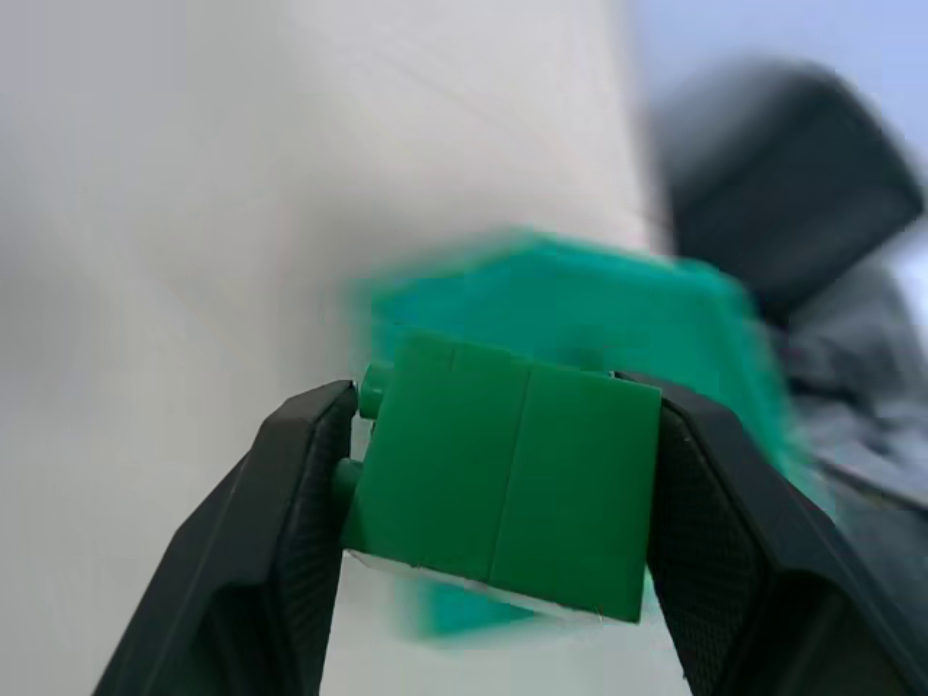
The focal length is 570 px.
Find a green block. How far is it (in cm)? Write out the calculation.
Position in the image: (508, 477)
Edges: (371, 439), (648, 506)
Span in the image = sqrt((648 - 371)^2 + (506 - 439)^2) = 285 px
Real span ≈ 3.9 cm
Distance from the camera = focal length * real span / span in the image = 570 * 3.9 / 285 = 7.8 cm
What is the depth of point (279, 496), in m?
0.06
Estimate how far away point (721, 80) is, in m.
0.80
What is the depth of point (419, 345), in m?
0.09
